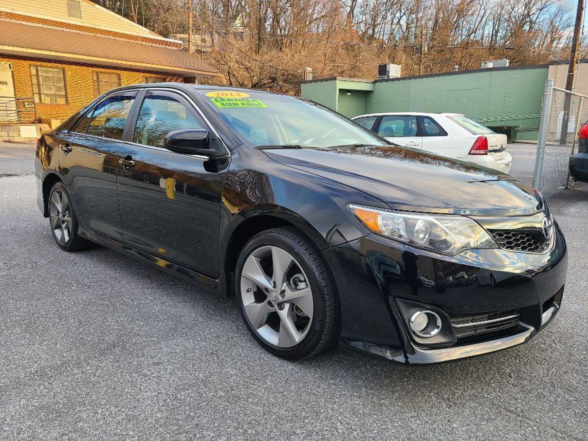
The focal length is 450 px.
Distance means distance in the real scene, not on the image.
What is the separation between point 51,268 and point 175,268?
1.55 metres

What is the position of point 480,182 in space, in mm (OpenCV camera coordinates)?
(1003, -203, 2400)

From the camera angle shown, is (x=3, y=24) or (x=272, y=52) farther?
(x=272, y=52)

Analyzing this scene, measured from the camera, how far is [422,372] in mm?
2326

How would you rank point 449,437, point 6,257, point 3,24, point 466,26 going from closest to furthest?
1. point 449,437
2. point 6,257
3. point 3,24
4. point 466,26

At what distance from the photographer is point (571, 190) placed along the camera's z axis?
8.17 m

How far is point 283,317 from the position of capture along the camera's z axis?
7.67ft

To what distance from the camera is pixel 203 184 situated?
2.68 m

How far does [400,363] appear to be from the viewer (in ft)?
6.40

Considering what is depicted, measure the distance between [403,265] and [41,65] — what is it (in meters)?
21.8

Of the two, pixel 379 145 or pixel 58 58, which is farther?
pixel 58 58

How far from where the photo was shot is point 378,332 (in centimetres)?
200

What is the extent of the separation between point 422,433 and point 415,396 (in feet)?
0.85

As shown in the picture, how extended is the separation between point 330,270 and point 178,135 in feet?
3.95

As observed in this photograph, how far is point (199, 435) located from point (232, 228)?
1.08m

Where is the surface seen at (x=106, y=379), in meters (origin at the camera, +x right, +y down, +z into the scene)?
(-0.93, 0.79, 2.22)

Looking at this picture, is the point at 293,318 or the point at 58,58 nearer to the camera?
the point at 293,318

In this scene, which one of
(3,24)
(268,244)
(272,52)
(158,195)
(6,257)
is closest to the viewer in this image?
(268,244)

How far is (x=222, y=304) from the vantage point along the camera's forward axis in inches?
124

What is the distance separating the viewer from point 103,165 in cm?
346

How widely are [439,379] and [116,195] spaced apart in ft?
8.31

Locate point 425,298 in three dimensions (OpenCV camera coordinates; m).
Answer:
(0.56, 0.33, 1.91)

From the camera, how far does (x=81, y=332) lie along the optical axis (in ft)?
8.87
